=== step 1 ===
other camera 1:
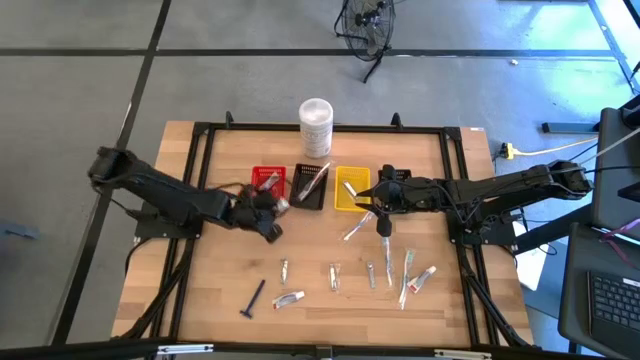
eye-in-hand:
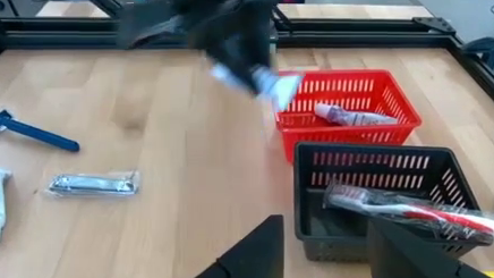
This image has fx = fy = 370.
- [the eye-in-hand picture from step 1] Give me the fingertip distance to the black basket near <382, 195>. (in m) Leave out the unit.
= 0.235
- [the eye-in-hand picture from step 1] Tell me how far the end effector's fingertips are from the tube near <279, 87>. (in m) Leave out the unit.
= 0.235
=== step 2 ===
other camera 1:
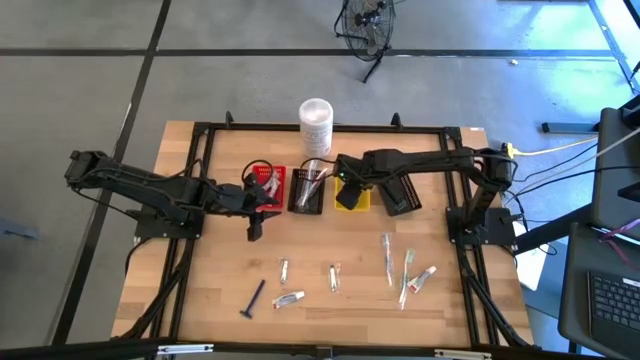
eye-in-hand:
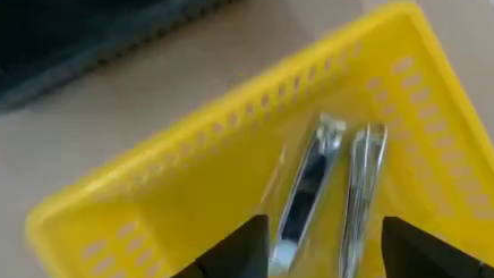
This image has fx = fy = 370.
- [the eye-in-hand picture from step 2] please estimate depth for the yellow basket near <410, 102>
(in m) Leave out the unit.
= 0.153
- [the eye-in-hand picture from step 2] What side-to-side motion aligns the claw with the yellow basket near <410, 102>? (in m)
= 0.038 right
